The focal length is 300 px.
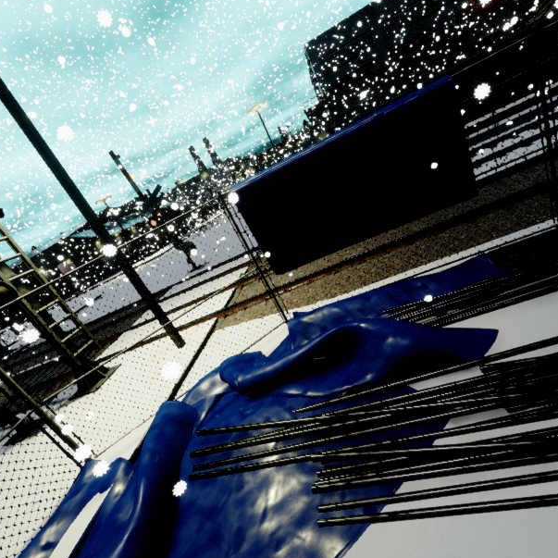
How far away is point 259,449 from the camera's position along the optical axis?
12.6ft

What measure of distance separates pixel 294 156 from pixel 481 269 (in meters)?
3.80

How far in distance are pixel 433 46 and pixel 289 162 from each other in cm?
4570

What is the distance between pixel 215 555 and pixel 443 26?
169 ft

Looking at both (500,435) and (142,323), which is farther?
(142,323)

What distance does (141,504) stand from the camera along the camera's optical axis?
11.1ft

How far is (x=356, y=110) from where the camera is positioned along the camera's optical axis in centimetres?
3962

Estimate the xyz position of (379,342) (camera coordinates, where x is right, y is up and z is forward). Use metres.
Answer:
(1.38, -0.88, 4.03)

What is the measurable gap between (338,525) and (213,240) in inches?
1132

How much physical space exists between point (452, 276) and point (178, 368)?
4.81 metres

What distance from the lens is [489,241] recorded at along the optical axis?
5960mm

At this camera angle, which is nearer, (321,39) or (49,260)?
(321,39)

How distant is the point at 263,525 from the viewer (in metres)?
3.06

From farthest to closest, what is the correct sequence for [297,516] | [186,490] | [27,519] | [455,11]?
[455,11], [27,519], [186,490], [297,516]

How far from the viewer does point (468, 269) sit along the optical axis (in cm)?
518

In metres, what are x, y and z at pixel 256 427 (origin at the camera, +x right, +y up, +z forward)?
(-0.30, -2.02, 3.99)

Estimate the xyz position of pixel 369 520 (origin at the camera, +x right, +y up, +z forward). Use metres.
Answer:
(0.83, -2.21, 2.67)

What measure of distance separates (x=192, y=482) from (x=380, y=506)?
2474 mm

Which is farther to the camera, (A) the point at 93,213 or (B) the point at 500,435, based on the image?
(A) the point at 93,213

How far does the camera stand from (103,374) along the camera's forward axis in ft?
28.0

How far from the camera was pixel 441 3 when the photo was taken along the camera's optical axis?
35111mm

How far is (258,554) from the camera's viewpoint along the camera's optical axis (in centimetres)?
283

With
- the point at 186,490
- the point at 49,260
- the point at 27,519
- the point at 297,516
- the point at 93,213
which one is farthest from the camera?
the point at 49,260
